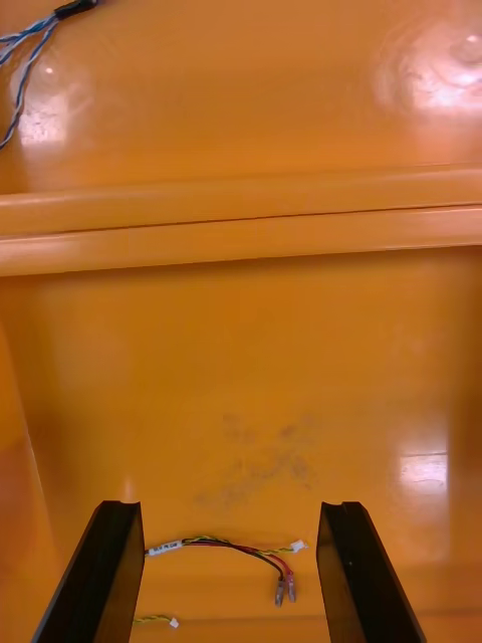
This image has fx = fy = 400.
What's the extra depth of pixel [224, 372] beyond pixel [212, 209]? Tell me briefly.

I'd say 3.4 inches.

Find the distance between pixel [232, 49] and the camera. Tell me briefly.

Close to 7.5 inches.

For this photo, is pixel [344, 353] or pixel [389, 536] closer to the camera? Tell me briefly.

That's pixel [344, 353].

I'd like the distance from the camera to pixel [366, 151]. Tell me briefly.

Looks like 8.0 inches.

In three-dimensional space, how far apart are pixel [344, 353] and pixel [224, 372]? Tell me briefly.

Just about 2.8 inches.

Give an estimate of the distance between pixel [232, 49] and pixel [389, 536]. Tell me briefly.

It comes to 12.1 inches.

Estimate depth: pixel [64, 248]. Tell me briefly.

Approximately 6.0 inches.

